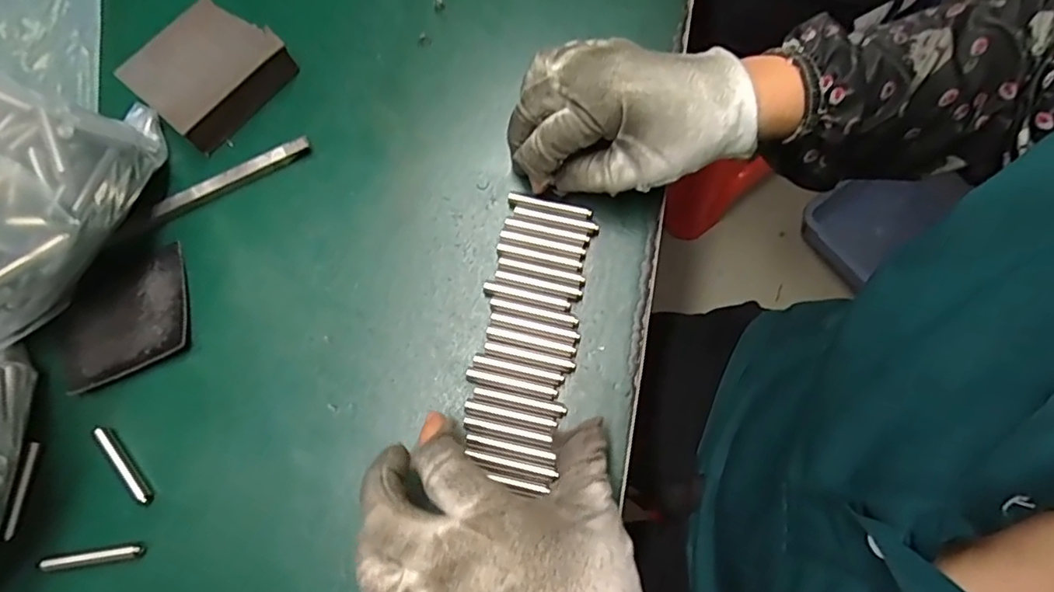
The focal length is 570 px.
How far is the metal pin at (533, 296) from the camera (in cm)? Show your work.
Edges: (483, 288), (572, 305)
Actual size: about 4.9 cm
Size in the image = sqrt((572 - 483)^2 + (305 - 288)^2) = 91 px
Depth = focal length * actual size / size in the image = 570 * 4.9 / 91 = 30.7 cm
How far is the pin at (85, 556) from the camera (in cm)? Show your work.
Edges: (37, 567), (146, 548)
Actual size: about 5.6 cm
Size in the image = sqrt((146 - 37)^2 + (567 - 548)^2) = 111 px
Depth = focal length * actual size / size in the image = 570 * 5.6 / 111 = 28.8 cm
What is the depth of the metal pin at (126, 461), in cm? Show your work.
Edges: (98, 426), (149, 503)
Actual size: about 4.9 cm
Size in the image = sqrt((149 - 98)^2 + (503 - 426)^2) = 92 px
Depth = focal length * actual size / size in the image = 570 * 4.9 / 92 = 30.4 cm
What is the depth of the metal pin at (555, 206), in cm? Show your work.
Edges: (507, 197), (592, 215)
Actual size: about 4.9 cm
Size in the image = sqrt((592 - 507)^2 + (215 - 197)^2) = 87 px
Depth = focal length * actual size / size in the image = 570 * 4.9 / 87 = 32.1 cm
